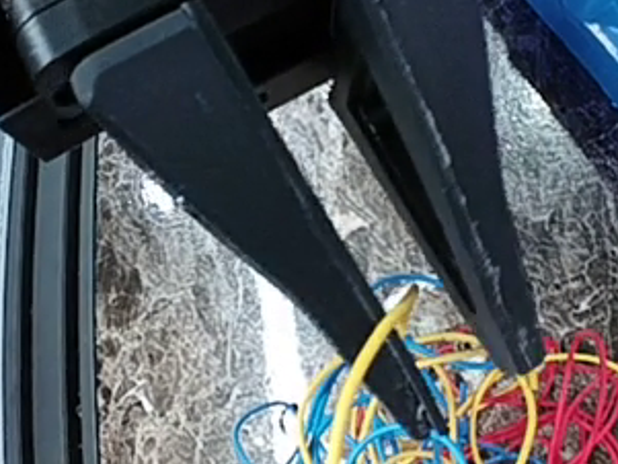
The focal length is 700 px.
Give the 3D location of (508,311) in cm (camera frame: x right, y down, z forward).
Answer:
(3.4, 1.4, 11.8)

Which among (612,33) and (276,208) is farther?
(612,33)

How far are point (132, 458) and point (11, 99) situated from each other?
0.224 m

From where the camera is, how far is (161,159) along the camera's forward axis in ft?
0.329

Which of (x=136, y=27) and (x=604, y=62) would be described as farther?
(x=604, y=62)

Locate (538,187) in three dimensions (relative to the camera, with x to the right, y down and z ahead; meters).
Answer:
(0.091, -0.017, 0.269)

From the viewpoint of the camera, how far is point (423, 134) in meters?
0.108

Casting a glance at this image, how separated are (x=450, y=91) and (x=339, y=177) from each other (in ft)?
0.632

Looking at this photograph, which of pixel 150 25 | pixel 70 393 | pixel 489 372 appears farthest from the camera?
pixel 70 393

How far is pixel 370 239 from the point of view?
286 millimetres

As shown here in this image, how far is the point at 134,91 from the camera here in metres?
0.097

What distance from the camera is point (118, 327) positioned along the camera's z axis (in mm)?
314

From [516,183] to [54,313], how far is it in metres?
0.222

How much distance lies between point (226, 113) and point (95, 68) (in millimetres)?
20

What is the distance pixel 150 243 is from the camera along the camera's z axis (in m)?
0.321

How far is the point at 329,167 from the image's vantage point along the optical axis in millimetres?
301

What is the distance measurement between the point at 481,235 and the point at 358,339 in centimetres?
2.7

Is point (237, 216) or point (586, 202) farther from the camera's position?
point (586, 202)

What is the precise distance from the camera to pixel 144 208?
327 millimetres

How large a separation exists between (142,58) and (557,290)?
20.4 cm

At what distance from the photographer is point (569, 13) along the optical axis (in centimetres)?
22.7

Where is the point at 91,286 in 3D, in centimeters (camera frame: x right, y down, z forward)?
(-10.4, 2.7, 32.6)

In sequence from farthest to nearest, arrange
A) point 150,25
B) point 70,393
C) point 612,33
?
point 70,393
point 612,33
point 150,25
